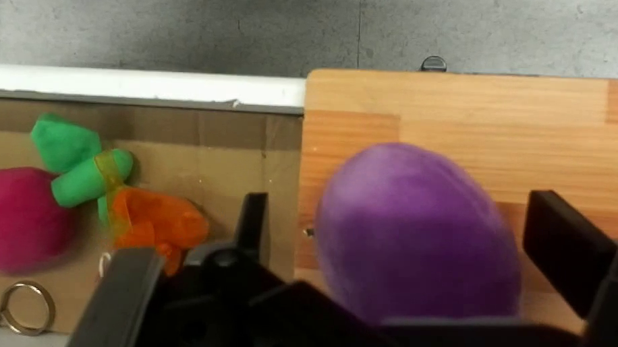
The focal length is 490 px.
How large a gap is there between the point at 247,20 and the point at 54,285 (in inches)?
22.50

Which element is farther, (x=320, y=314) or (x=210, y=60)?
(x=210, y=60)

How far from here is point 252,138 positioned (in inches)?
11.30

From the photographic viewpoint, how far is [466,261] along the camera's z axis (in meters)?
0.15

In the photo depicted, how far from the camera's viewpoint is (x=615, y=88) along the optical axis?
0.17m

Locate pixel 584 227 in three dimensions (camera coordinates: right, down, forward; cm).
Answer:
(7.4, 1.4, 13.3)

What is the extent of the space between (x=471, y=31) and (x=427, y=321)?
72.4cm

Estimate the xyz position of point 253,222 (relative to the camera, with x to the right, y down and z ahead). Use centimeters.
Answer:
(-1.5, 1.3, 13.5)

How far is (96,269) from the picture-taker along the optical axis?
31.6cm

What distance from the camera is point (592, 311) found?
0.09 metres

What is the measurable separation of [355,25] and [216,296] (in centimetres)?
71.6

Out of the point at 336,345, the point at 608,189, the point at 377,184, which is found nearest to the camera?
the point at 336,345

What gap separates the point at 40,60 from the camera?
0.85 m

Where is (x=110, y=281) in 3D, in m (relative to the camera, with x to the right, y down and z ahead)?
(-0.042, 0.023, 0.106)

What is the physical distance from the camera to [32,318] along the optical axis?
1.073 feet

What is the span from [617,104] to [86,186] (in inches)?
10.27

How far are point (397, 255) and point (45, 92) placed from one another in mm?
193

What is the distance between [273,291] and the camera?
0.10 m

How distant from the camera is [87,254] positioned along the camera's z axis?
0.32 m

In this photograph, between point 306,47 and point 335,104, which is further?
point 306,47

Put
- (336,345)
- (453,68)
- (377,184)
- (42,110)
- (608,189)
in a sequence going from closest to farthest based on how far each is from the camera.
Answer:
(336,345)
(377,184)
(608,189)
(42,110)
(453,68)

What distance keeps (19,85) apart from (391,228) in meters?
0.20

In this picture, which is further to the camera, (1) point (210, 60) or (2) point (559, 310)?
(1) point (210, 60)
